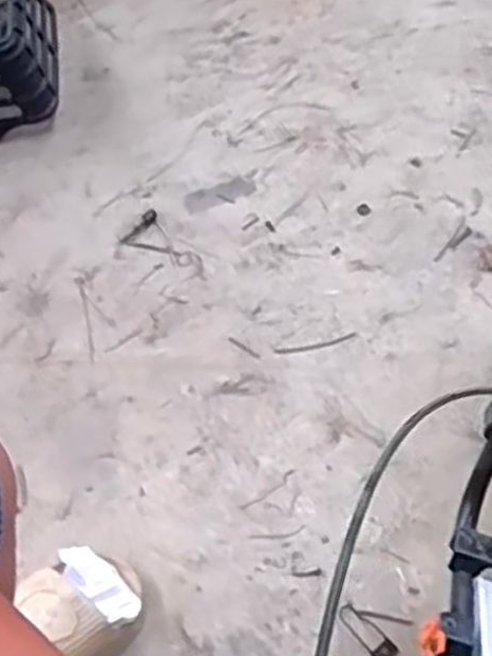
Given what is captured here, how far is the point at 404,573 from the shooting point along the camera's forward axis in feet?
2.929

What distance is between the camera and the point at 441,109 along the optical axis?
1315 millimetres

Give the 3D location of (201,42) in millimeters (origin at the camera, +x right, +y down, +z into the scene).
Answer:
(-74, -464, 1389)

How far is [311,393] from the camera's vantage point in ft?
3.396

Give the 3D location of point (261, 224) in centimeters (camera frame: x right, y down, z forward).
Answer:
(2.1, -14.4, 118.3)

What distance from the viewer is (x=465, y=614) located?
2.265 feet

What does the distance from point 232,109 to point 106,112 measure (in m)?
0.195

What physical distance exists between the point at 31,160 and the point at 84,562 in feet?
2.124

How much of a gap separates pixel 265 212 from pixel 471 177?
0.998ft

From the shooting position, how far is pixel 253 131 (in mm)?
1286

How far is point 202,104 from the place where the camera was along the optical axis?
1.314m

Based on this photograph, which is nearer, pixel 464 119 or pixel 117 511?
pixel 117 511

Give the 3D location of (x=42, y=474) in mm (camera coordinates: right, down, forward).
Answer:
(-234, 169, 958)

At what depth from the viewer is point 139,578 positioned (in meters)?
0.881

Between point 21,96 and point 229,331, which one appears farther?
point 21,96

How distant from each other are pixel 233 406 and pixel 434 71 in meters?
0.688

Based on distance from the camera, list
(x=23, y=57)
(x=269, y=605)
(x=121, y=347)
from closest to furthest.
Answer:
(x=269, y=605) → (x=121, y=347) → (x=23, y=57)

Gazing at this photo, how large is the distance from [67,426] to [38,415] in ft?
0.127

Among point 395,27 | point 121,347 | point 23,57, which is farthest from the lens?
point 395,27

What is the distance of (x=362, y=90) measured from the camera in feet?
4.413

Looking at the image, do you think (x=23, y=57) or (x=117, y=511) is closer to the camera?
(x=117, y=511)

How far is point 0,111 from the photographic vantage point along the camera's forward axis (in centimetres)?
123.1

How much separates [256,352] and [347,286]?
16.5cm
